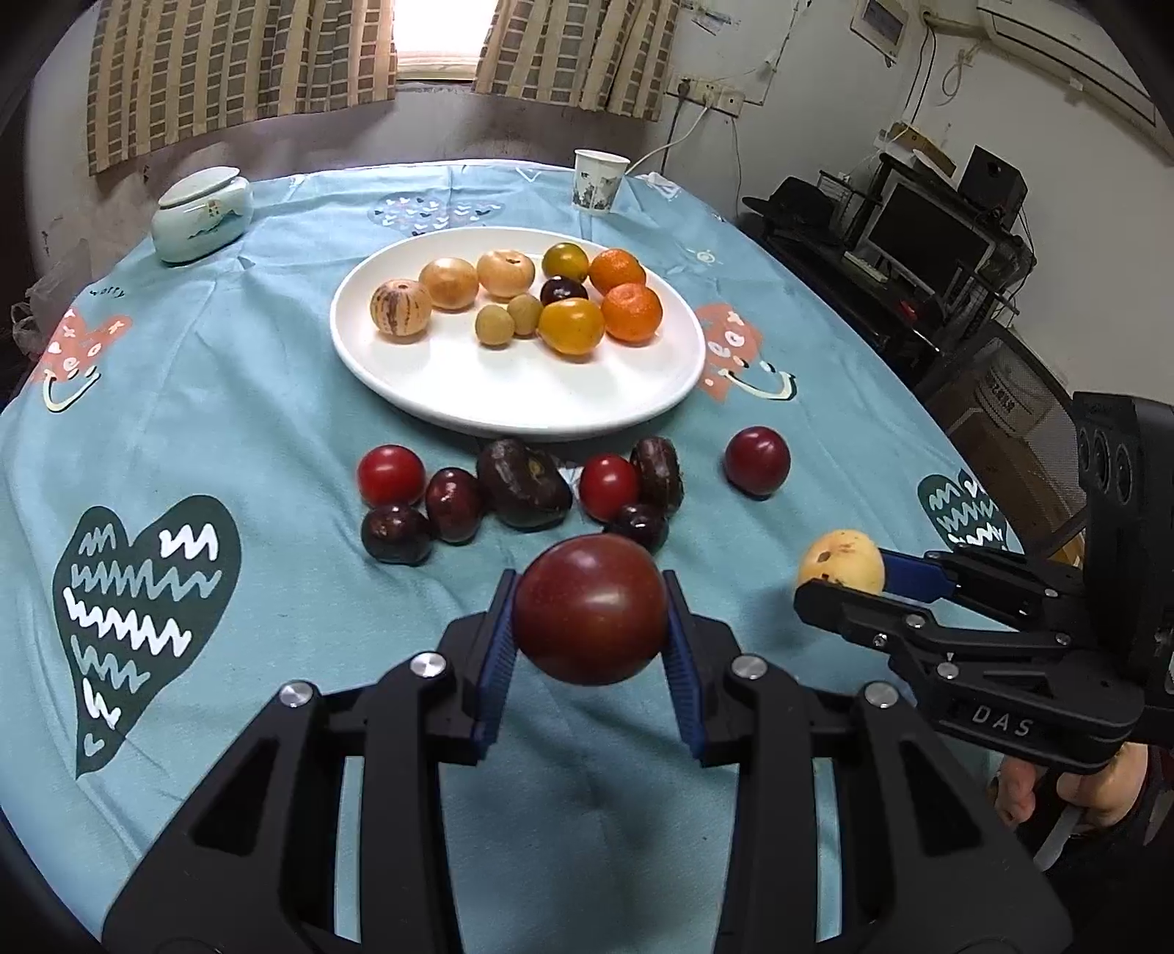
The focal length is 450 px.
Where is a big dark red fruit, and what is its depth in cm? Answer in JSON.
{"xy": [593, 601], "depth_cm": 9.4}
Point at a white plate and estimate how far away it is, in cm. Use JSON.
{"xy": [454, 382], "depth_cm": 25.8}
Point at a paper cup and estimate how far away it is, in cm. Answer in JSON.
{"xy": [596, 170], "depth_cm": 47.9}
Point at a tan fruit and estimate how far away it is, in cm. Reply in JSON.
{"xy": [401, 303], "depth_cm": 25.0}
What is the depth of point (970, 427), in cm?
87.7
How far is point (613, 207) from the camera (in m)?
0.56
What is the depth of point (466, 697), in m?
0.07
